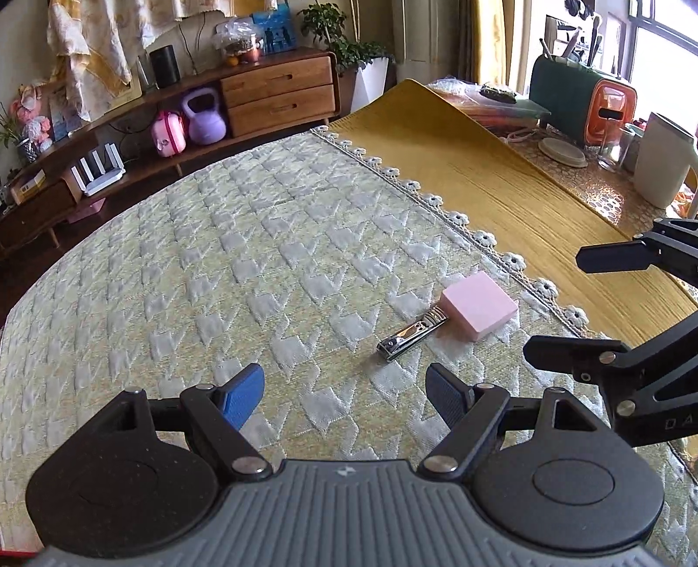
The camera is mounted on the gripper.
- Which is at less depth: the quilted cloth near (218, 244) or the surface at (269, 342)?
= surface at (269, 342)
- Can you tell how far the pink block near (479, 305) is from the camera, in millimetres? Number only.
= 208
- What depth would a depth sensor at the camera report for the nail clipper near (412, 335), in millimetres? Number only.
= 202
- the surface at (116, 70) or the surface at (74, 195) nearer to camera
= surface at (116, 70)
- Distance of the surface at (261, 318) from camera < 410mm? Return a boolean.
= True
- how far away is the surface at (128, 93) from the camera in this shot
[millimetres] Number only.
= 1084
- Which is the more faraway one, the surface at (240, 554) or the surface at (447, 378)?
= surface at (447, 378)
